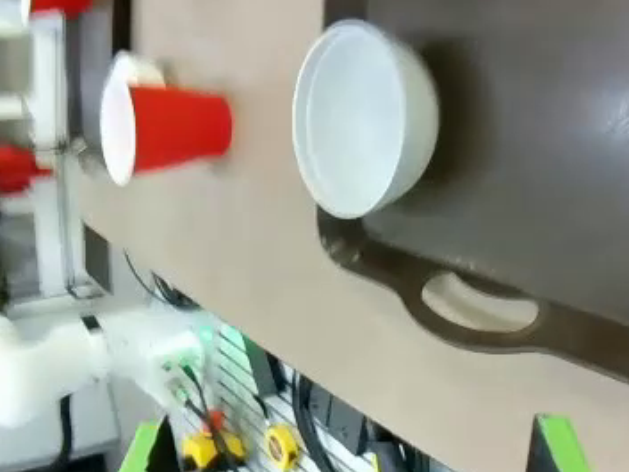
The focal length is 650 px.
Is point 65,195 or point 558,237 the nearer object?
point 558,237

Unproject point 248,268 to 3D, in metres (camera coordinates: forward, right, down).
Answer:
(0.623, -0.064, 0.031)

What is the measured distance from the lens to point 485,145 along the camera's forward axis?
35.9cm

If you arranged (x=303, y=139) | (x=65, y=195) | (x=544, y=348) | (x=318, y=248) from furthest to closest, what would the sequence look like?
(x=65, y=195), (x=318, y=248), (x=303, y=139), (x=544, y=348)

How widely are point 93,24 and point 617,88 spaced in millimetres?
871

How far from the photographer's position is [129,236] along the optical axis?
93.3cm

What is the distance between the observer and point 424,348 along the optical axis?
1.402 feet

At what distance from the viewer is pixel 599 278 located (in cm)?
30.5

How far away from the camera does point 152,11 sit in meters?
0.76

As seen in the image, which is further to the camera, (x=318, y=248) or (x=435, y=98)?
(x=318, y=248)

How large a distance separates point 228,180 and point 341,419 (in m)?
0.32

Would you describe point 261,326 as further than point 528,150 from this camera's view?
Yes

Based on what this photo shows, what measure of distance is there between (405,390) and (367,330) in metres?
0.06

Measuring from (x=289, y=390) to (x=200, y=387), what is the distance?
0.24 m

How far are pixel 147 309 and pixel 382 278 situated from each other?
0.78 metres

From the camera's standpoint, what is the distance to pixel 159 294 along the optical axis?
1161 mm

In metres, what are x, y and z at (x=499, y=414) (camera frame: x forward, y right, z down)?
(0.376, 0.113, 0.109)

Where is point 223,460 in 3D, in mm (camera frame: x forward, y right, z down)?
(1030, -154, 373)

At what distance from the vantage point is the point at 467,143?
0.37m

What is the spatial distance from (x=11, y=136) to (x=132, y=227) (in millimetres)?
3444

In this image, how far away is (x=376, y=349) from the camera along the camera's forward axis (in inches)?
18.51

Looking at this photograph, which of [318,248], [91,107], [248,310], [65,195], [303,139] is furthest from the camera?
[65,195]

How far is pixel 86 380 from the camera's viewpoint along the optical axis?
3.366 ft
